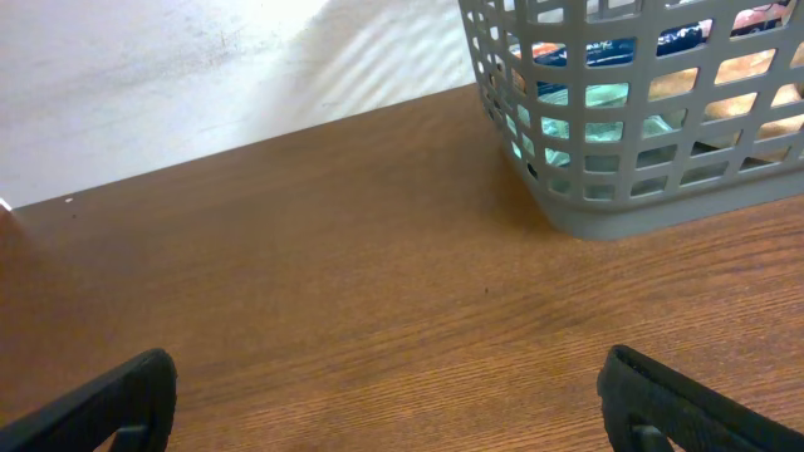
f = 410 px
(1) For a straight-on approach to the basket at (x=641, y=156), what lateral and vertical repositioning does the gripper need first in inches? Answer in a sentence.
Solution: Before approaching the basket, the arm must first move 5.8 inches right and 0.0 inches up.
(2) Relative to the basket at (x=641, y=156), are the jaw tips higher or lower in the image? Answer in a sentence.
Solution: In the image, the jaw tips appear lower than the basket at (x=641, y=156).
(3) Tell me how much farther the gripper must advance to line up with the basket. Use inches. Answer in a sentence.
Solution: To be level with the basket, the gripper must still advance 6.9 inches.
